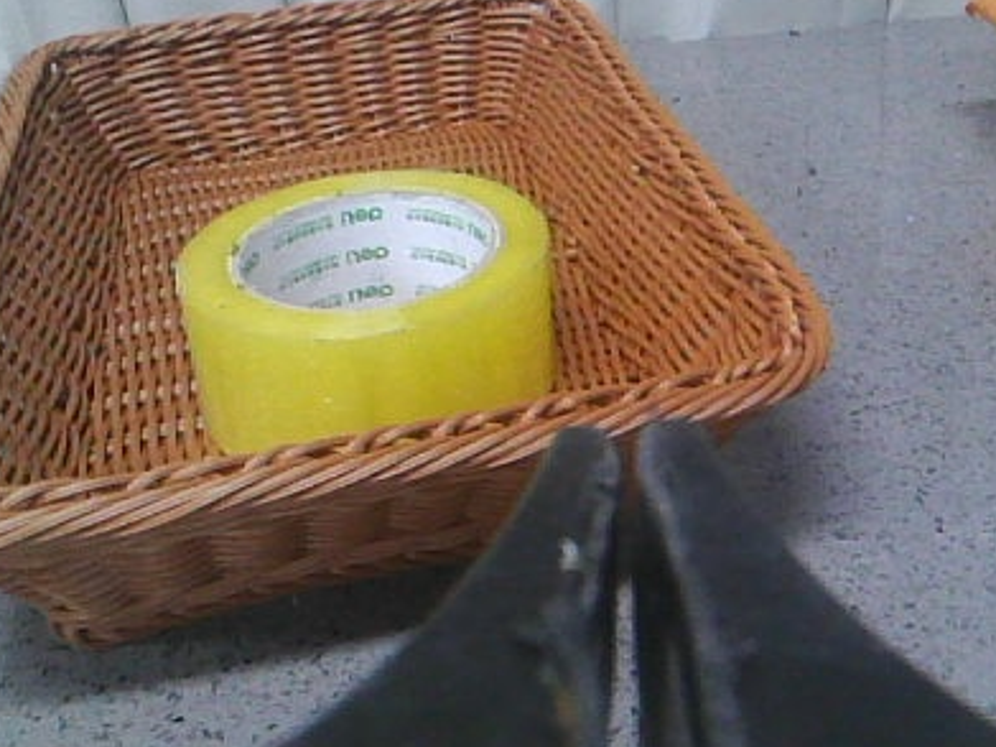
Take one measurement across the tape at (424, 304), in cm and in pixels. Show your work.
True span ≈ 10.4 cm
Edges: (187, 332), (548, 268)
Span in the image = √((548 - 187)² + (332 - 268)²) = 367 px
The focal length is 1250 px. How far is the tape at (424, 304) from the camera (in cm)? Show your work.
Depth = focal length · true span / span in the image = 1250 · 10.4 / 367 = 35.4 cm
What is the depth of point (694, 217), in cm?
40.5
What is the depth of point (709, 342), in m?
0.380
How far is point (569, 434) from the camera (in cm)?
10.8
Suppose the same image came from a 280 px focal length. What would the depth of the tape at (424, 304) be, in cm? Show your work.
Depth = focal length · true span / span in the image = 280 · 10.4 / 367 = 7.9 cm
